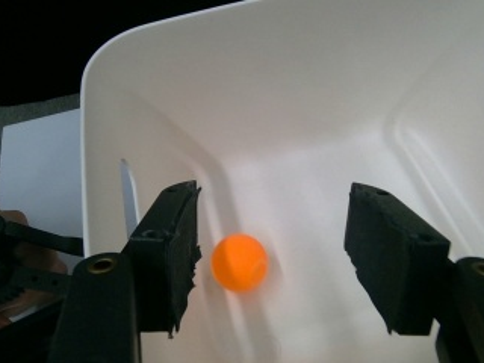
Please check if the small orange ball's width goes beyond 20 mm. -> Yep.
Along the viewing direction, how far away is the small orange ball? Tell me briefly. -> Looks like 234 mm.
